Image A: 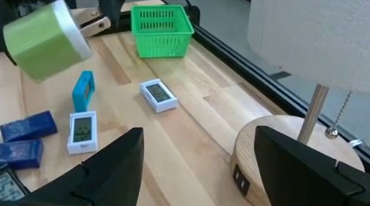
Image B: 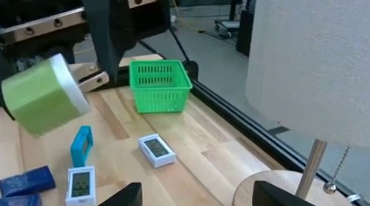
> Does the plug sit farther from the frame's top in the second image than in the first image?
yes
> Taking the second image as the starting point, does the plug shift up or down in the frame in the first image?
up
